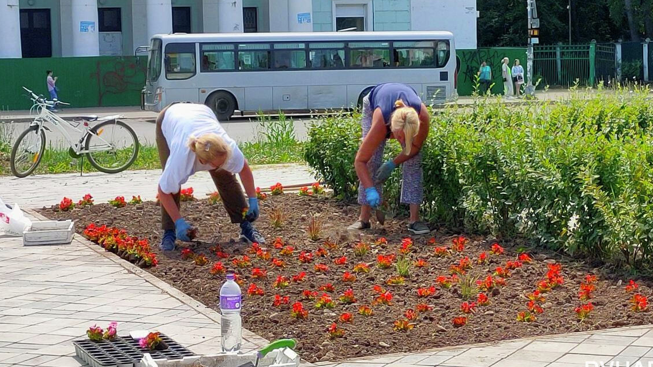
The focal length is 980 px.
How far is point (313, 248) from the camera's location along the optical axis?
8.01 metres

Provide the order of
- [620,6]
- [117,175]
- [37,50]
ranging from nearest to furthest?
1. [117,175]
2. [37,50]
3. [620,6]

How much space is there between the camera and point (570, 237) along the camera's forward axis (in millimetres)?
7241

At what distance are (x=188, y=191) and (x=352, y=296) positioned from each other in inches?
194

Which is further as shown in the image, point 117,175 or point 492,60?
point 492,60

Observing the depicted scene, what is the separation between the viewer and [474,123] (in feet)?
30.1

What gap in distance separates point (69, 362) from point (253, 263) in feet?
8.06

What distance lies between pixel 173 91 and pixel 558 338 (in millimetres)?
23991

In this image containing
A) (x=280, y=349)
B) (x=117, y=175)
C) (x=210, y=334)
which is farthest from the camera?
(x=117, y=175)

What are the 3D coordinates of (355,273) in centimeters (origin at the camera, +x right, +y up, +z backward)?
(21, -64, -699)

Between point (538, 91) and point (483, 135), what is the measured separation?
3467cm

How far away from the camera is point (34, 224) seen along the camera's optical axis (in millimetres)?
8719

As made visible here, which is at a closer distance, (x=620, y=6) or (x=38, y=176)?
(x=38, y=176)

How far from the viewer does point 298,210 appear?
391 inches

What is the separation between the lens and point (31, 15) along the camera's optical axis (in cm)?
3903

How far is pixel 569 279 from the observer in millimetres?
6662

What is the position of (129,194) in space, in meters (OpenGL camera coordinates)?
(-2.39, -0.13, -11.97)

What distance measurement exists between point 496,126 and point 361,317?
3743 millimetres

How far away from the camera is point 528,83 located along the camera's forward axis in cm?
3842

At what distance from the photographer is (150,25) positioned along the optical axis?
3660 centimetres

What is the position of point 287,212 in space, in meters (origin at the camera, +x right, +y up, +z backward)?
(-0.39, -0.29, -9.79)

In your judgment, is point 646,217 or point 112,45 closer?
point 646,217

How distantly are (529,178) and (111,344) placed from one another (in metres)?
3.59
